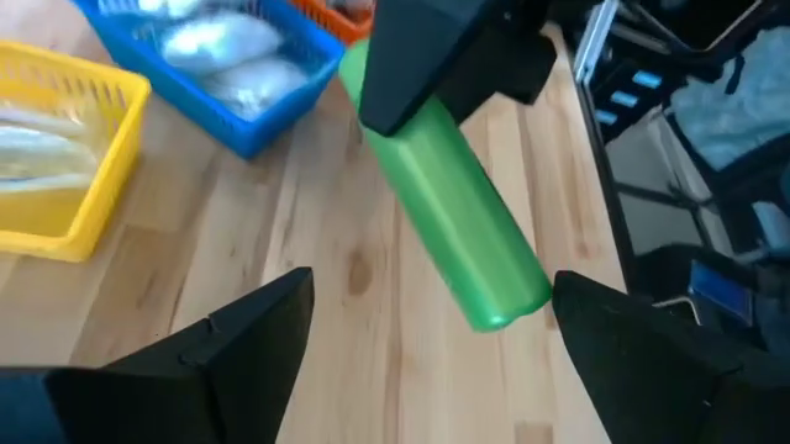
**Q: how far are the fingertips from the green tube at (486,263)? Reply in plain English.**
Straight-line range from the fingertips to the green tube at (486,263): 1.7 cm.

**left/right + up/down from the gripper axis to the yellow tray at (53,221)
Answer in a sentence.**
Aligning the claw with the yellow tray at (53,221) in the gripper frame takes 20.9 cm to the left and 2.0 cm down.

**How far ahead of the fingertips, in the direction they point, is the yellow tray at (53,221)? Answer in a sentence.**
The forward distance from the fingertips along the gripper's axis to the yellow tray at (53,221) is 11.7 cm.

